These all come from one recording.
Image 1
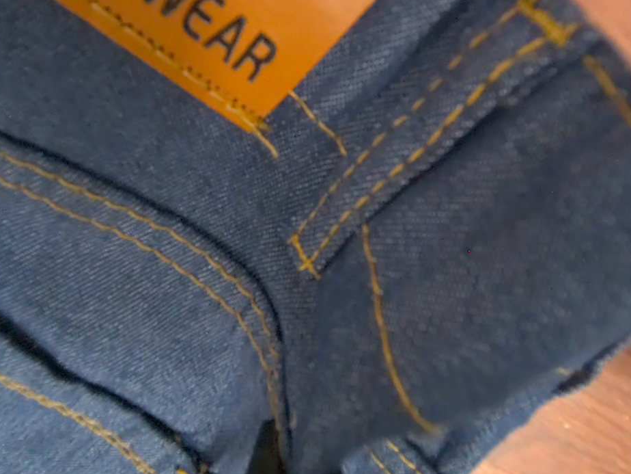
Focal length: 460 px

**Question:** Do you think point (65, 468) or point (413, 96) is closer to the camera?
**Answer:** Point (413, 96) is in front.

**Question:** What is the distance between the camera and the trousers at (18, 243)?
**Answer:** Depth: 4.0 in.

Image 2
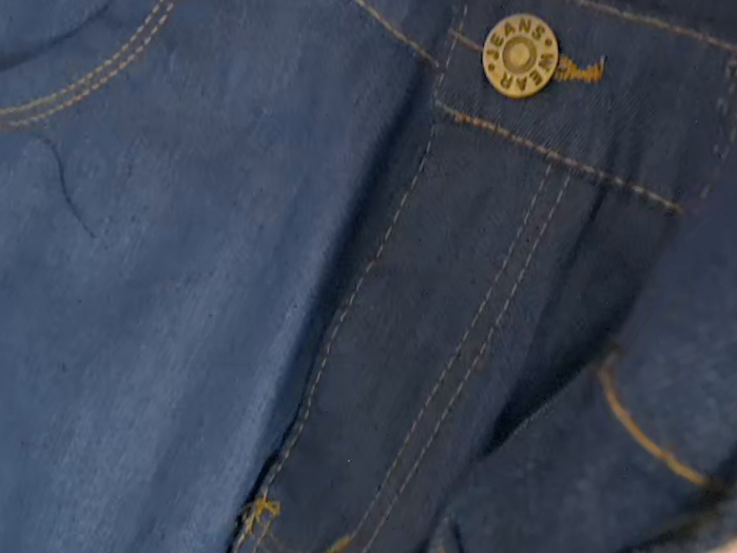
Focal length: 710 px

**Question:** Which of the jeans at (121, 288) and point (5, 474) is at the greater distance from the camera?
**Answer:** Point (5, 474), I'd say.

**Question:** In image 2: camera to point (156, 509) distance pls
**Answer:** Maybe 10.2 in.

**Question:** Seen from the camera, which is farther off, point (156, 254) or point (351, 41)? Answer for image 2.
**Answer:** Probably point (156, 254).

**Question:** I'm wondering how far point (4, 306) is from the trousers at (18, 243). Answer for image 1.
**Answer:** Roughly 0.7 in.

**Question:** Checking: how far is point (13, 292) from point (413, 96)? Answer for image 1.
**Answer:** It's about 3.9 in.

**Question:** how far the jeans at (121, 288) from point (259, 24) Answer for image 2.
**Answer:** Roughly 3.7 in.

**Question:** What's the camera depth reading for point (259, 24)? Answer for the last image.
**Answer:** Maybe 8.2 in.

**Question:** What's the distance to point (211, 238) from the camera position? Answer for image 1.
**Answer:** The camera is 4.2 in from point (211, 238).

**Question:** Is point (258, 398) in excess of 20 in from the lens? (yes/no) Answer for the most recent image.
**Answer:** No.

